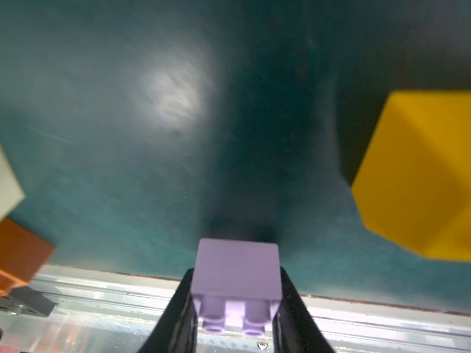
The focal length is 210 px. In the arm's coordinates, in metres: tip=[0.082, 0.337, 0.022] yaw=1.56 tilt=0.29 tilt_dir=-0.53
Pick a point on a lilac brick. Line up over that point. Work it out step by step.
Lilac brick: at (236, 266)
Going straight down, the gripper lands at: (230, 282)
Offset right in the image ≈ 0.002 m
Offset up in the image ≈ 0.021 m
Image right, in the arm's axes = (cos(yaw), sin(yaw)) = (cos(1.56), sin(1.56)) = (0.011, 1.000)
Image up, in the arm's axes = (-sin(yaw), cos(yaw)) = (-1.000, 0.011)
Move = offset right × image right + offset up × image up = 0.002 × (0.011, 1.000) + 0.021 × (-1.000, 0.011) = (-0.021, 0.002) m
Goal = tip + move = (0.082, 0.337) + (-0.021, 0.002) = (0.061, 0.339) m
Distance to move = √((-0.021)² + 0.002²) = 0.021 m
Lined up to begin with (within 0.02 m)? 0.021 ≥ 0.02, so no
